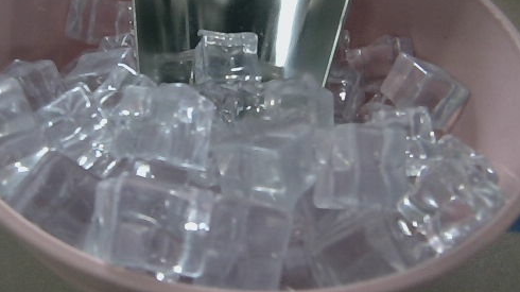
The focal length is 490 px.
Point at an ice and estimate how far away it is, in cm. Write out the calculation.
Pixel: (415, 81)
Endpoints: (391, 70), (459, 110)
Apparent size = sqrt((459 - 391)^2 + (110 - 70)^2) = 79 px
True size ≈ 3.2 cm
Distance = focal length * true size / apparent size = 490 * 3.2 / 79 = 19.8 cm
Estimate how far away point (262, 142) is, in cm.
17.4
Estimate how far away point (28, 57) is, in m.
0.199
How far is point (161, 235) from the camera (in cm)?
13.0
